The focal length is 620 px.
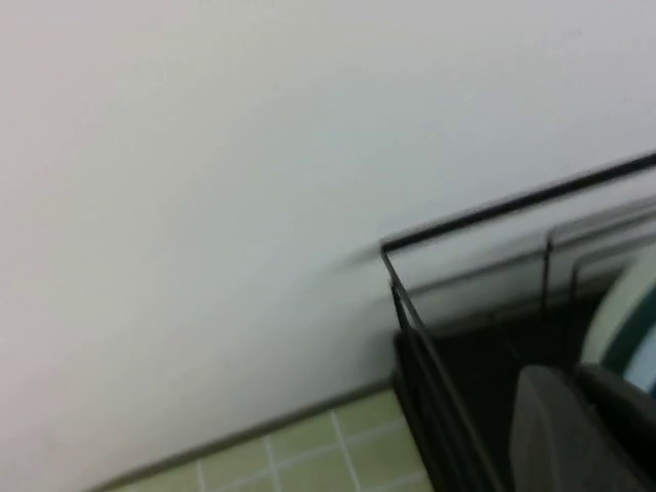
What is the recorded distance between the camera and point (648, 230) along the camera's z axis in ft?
1.470

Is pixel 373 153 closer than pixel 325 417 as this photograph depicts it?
Yes

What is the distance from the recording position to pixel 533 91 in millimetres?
340

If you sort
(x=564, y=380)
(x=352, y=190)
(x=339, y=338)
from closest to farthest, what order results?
1. (x=564, y=380)
2. (x=352, y=190)
3. (x=339, y=338)

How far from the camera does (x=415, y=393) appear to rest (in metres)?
0.435

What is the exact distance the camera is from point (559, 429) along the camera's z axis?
8.6cm

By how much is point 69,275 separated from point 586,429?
0.305 m

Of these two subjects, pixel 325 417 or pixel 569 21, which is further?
pixel 325 417

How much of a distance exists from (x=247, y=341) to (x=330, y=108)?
0.580ft

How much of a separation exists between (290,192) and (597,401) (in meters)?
0.257

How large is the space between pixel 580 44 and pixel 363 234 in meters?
0.156

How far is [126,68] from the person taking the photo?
26.7cm

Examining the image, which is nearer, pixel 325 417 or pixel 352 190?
pixel 352 190

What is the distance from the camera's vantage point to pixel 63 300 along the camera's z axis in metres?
0.347

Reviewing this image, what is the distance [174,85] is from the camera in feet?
0.911

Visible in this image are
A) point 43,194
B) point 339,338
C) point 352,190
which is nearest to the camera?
point 43,194

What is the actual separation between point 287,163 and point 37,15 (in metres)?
0.131

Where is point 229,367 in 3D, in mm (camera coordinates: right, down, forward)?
(-65, 77, 426)

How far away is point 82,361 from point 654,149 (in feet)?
1.246

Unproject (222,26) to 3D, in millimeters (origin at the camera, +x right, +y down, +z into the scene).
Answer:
(-43, -98, 267)

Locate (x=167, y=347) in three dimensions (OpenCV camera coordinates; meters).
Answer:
(-0.100, 0.059, 0.396)

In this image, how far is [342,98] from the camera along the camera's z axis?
307 millimetres

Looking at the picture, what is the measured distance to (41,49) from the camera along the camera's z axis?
252 mm
